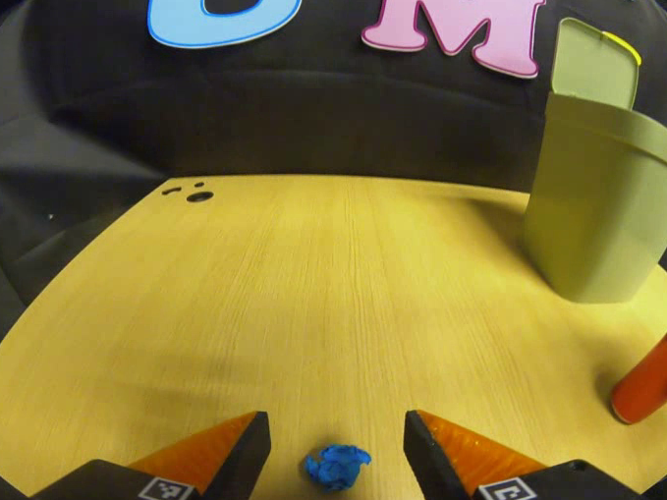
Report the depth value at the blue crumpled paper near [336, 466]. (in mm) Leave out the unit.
148

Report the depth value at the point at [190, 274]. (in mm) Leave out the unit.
348

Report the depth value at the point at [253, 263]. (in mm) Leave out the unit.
373

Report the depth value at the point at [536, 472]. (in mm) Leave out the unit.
58

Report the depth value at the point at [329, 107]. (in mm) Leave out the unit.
538

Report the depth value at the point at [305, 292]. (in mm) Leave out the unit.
330

